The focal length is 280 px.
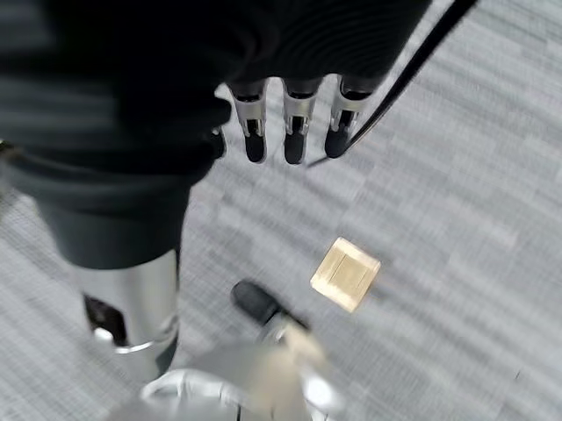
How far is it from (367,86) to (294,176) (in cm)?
53.6

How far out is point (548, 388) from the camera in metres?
0.54

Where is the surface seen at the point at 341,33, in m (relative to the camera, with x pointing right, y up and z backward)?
(0.018, 0.047, -0.068)

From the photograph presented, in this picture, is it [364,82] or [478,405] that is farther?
[478,405]

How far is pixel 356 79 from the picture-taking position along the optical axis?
89 mm

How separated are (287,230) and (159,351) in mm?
528

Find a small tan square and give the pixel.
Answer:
(344, 273)

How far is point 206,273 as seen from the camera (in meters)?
0.60

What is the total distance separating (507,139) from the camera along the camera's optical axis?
0.62m

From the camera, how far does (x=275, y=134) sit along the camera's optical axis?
652 millimetres

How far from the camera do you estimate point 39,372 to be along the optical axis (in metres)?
0.60

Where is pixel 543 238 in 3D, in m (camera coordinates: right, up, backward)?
(0.585, -0.030, -0.584)

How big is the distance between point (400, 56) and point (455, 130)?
0.760ft

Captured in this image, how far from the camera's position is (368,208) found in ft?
2.02

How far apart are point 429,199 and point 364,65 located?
62.6 centimetres

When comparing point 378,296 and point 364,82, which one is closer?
point 364,82

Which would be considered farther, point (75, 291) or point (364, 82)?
point (75, 291)

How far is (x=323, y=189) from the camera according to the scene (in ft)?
2.05
